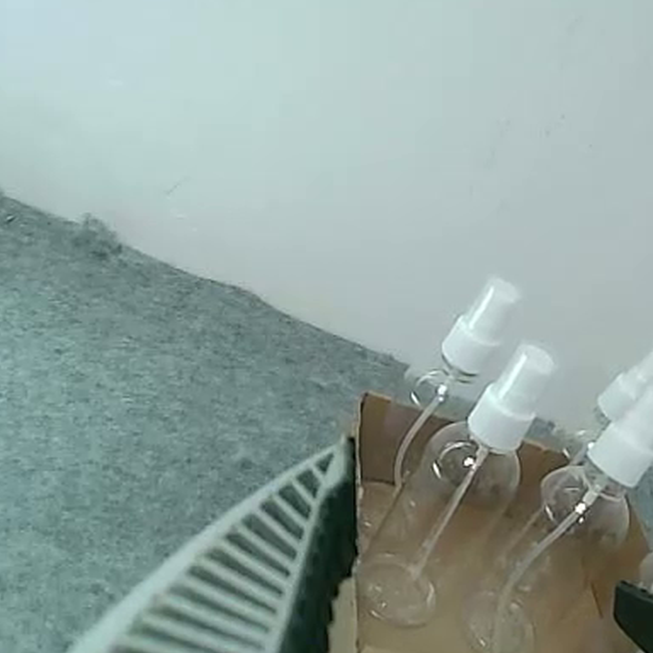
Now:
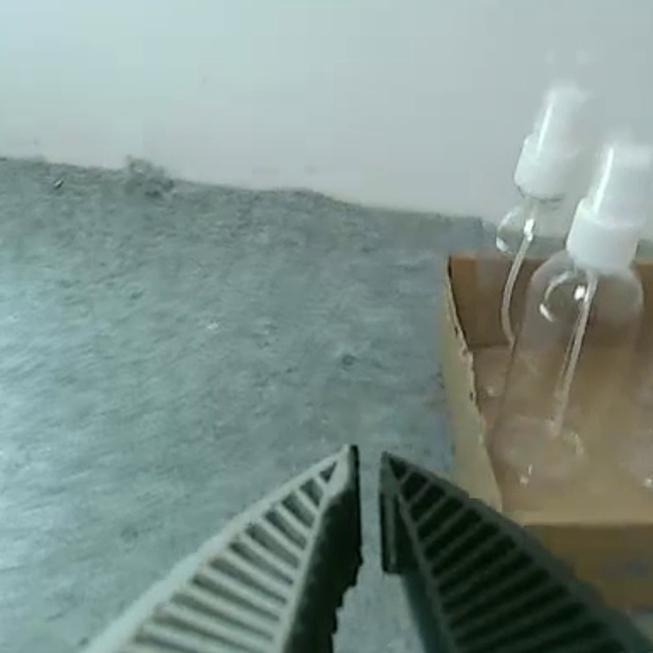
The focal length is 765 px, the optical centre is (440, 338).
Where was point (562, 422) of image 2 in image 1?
[422, 569]
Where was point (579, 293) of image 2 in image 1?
[468, 461]
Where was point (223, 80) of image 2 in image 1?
[200, 176]
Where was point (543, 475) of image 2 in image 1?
[393, 614]
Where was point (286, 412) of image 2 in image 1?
[176, 500]
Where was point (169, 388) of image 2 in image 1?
[69, 450]
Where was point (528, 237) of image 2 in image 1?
[438, 398]
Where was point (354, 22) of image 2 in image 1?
[332, 165]
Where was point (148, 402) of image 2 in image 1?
[46, 458]
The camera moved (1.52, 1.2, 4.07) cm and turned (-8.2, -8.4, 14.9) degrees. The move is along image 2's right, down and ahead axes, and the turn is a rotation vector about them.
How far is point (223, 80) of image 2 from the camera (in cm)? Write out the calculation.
Same point in image 1: (200, 176)
Lens distortion: small
With the camera's turn undone = (200, 176) rotated by (8.2, 8.4, -14.9) degrees = (264, 121)
Disparity in x = 264 - 223 = 41 px
Pixels from centre = 264 - 440 = -176 px
Depth = (focal length * move right - pixels from centre * move ahead) / disparity = (765 * 1.52 - (-176) * 4.07) / 41 = (1162.8 - (-716.32)) / 41 = 1879.12 / 41 = 45.8 cm
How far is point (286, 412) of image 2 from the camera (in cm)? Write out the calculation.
Same point in image 1: (176, 500)
Lens distortion: small
With the camera's turn undone = (176, 500) rotated by (8.2, 8.4, -14.9) degrees = (333, 430)
Disparity in x = 333 - 286 = 47 px
Pixels from centre = 333 - 440 = -107 px
Depth = (focal length * move right - pixels from centre * move ahead) / disparity = (765 * 1.52 - (-107) * 4.07) / 47 = (1162.8 - (-435.49)) / 47 = 1598.29 / 47 = 34.0 cm
